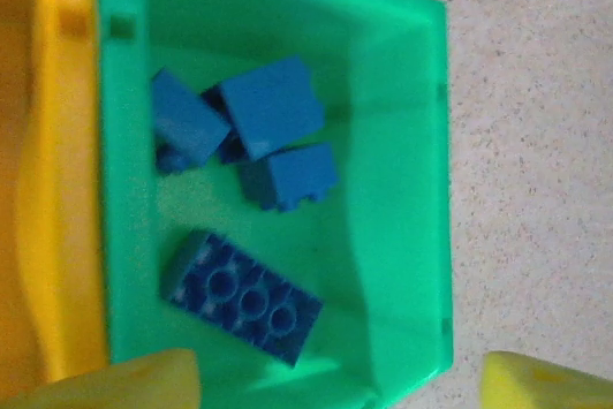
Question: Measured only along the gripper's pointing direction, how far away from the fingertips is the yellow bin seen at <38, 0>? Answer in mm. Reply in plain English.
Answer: 43 millimeters ahead.

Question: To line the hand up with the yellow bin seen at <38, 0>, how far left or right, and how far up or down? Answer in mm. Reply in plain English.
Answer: Go 69 millimeters to the left and 69 millimeters up.

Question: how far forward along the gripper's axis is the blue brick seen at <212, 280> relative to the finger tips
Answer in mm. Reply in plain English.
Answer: 77 millimeters forward.

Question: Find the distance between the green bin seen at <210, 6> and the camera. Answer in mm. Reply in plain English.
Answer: About 145 millimeters from the camera.

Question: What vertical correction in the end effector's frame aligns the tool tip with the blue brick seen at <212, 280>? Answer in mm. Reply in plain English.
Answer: For the arm to point straight at the blue brick seen at <212, 280>, its up/down shift in the tool frame is 34 millimeters down.

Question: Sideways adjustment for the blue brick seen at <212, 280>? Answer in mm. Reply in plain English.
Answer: 50 millimeters to the left, roughly.

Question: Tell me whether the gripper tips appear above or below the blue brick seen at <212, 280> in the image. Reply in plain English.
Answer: In the image, the gripper tips are below the blue brick seen at <212, 280>.

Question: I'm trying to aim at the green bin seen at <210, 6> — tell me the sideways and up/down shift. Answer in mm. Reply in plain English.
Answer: It needs 42 millimeters to the left and 65 millimeters up.

